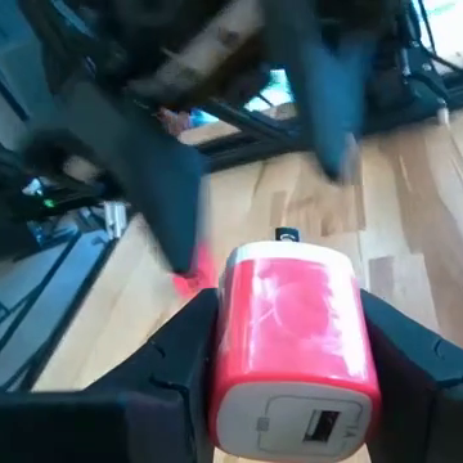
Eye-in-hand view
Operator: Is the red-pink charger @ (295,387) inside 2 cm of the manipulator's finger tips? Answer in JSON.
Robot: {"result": false}
